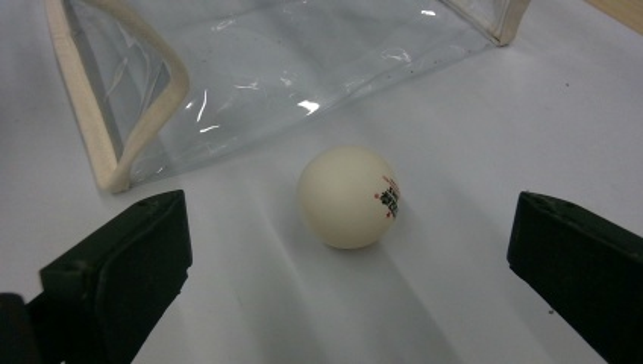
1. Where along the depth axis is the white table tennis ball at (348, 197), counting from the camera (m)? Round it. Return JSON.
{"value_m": 0.11}
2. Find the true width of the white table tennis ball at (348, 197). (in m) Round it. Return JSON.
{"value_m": 0.03}
